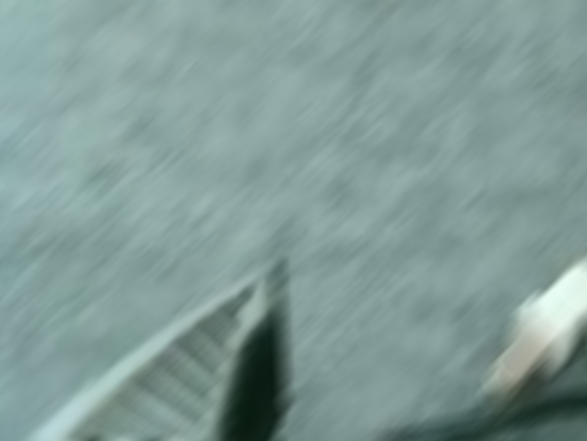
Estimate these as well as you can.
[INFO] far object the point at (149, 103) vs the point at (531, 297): The point at (149, 103).
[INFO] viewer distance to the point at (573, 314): 21.9 centimeters.
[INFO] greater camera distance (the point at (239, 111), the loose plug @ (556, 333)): The point at (239, 111).
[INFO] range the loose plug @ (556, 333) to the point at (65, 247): 13.2 centimeters.
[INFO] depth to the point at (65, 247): 26.3 centimeters.
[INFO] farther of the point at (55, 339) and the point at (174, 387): The point at (55, 339).
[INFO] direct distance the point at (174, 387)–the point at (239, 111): 17.9 centimeters.
